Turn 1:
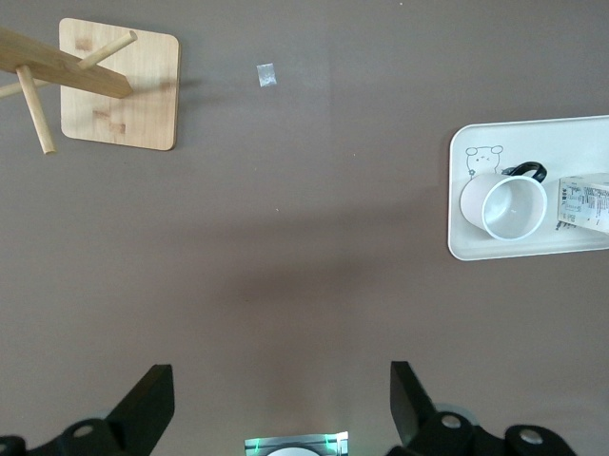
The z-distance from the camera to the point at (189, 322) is sixty-two centimetres.
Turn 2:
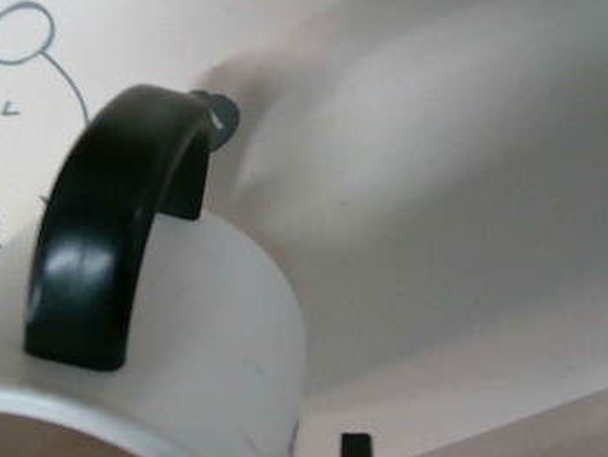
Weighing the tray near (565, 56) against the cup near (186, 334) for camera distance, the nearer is the cup.
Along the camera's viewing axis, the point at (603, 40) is fifteen centimetres out.
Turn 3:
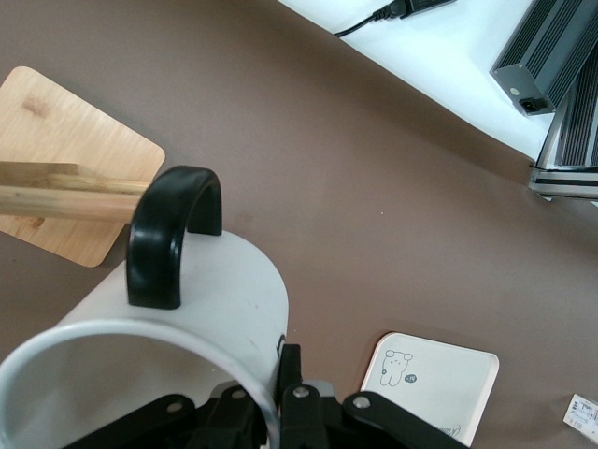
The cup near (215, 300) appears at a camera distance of twelve centimetres.
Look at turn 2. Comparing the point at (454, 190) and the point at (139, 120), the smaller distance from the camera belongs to the point at (139, 120).
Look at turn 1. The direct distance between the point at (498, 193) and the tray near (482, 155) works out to seven centimetres.
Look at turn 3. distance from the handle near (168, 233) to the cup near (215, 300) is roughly three centimetres
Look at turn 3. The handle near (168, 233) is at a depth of ten centimetres.
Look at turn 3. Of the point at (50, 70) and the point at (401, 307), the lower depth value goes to the point at (50, 70).
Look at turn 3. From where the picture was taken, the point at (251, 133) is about forty-six centimetres away.
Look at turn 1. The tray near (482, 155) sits fifty-eight centimetres from the camera.
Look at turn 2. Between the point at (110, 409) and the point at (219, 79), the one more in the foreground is the point at (110, 409).
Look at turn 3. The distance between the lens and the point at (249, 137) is forty-six centimetres.
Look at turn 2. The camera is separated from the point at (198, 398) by eleven centimetres.
